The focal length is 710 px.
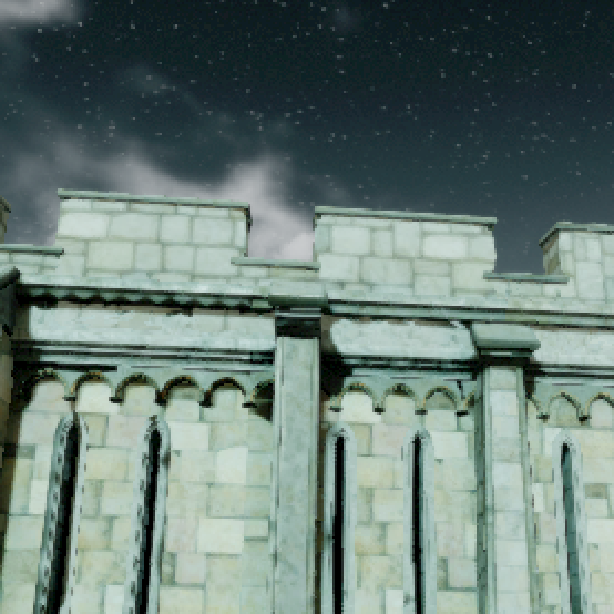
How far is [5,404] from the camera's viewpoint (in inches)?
339

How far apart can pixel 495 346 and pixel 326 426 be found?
2288mm

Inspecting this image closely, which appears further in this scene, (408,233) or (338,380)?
(408,233)

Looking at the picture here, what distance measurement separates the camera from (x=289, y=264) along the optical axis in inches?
369

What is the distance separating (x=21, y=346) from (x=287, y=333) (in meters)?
3.19

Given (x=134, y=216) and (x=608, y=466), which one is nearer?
(x=608, y=466)

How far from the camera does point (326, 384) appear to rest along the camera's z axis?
29.2 ft

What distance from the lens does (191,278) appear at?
9.30 meters

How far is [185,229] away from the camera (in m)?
9.60

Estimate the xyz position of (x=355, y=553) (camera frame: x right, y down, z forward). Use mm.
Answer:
(578, 2907, 7993)

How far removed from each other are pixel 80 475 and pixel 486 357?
16.7 ft

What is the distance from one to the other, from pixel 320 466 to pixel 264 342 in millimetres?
1669

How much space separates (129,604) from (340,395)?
3.48 meters

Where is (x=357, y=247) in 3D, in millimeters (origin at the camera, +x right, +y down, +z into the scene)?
(693, -709, 9561)

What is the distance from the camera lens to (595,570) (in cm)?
793

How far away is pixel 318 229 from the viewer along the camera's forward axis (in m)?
9.69

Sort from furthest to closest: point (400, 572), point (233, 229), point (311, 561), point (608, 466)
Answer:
point (233, 229)
point (608, 466)
point (400, 572)
point (311, 561)

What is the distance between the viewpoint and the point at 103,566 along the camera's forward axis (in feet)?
25.8

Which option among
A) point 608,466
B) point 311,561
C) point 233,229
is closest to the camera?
point 311,561

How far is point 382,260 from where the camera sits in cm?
949

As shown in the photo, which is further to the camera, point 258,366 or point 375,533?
point 258,366

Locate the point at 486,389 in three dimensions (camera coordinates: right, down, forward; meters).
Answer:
(2.23, 1.02, 8.60)

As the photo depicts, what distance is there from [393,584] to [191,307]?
4.17 metres
